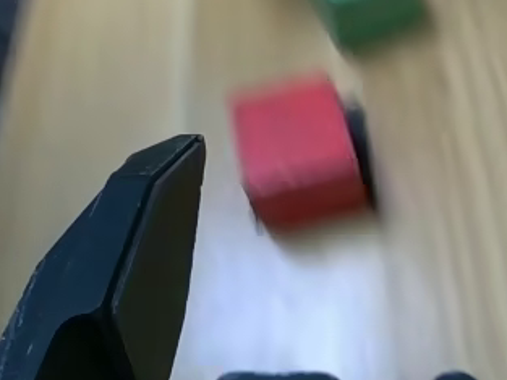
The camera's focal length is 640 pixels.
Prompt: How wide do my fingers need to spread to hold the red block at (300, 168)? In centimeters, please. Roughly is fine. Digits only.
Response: 4

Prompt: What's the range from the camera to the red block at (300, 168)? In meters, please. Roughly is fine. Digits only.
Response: 0.21

